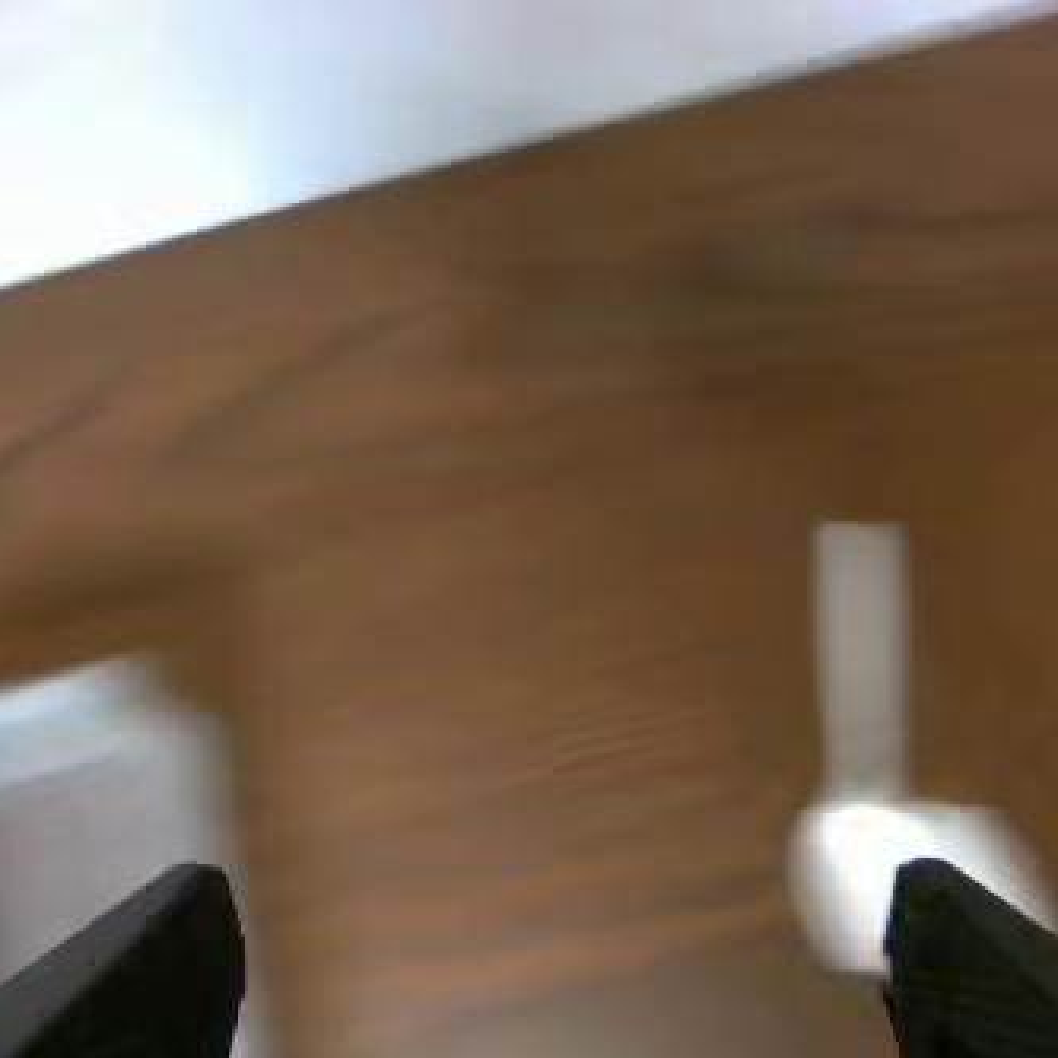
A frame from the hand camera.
the white handle at pixel [859, 551] how wide
Give it in cm. Digits only.

3.4

Along its longest axis, how long is the white handle at pixel [859, 551], in cm? Digits only.

10.5

